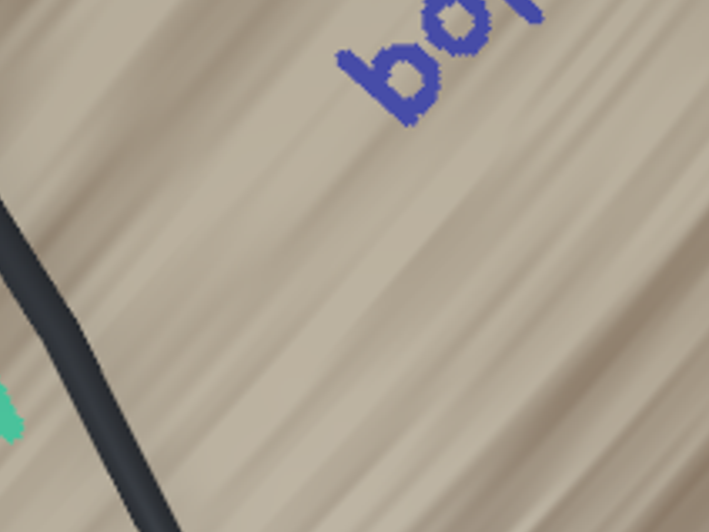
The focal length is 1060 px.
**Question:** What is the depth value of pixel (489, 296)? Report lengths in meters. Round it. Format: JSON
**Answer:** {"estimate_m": 0.12}

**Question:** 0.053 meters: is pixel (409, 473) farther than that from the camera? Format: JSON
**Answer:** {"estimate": true}

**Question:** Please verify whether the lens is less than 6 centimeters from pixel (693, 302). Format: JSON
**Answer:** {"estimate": false}

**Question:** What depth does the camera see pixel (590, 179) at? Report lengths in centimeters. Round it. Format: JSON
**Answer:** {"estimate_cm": 12}

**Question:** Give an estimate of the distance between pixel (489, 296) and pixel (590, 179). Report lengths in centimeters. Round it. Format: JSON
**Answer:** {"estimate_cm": 2}

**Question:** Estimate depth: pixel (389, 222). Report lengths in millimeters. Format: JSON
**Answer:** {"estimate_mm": 116}

